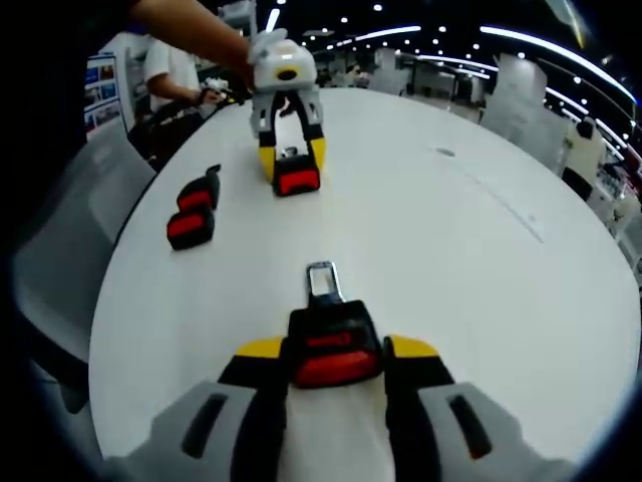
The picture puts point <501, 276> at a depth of 15 cm.
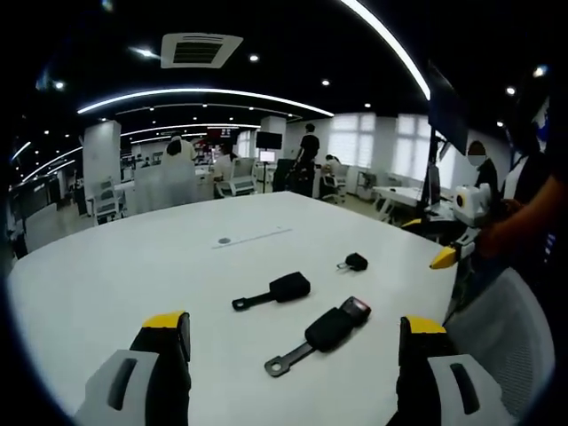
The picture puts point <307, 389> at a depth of 19 cm.
